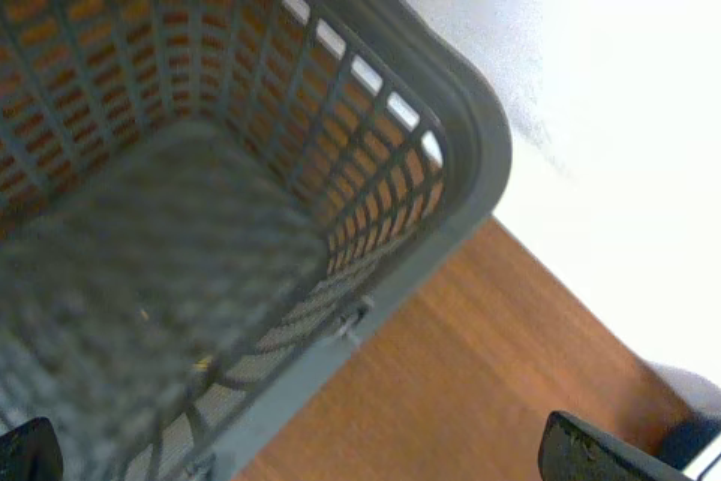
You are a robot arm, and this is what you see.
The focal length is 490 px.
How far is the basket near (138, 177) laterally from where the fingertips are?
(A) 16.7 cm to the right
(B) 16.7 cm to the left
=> B
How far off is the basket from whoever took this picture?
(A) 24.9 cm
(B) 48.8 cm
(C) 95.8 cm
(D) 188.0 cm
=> B
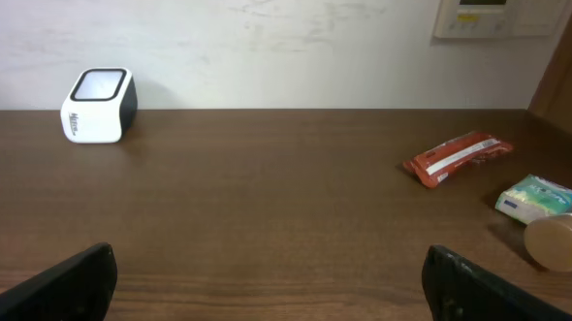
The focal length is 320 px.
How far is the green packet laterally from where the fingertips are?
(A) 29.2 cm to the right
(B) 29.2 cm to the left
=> A
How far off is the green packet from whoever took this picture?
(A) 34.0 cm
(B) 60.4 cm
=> A
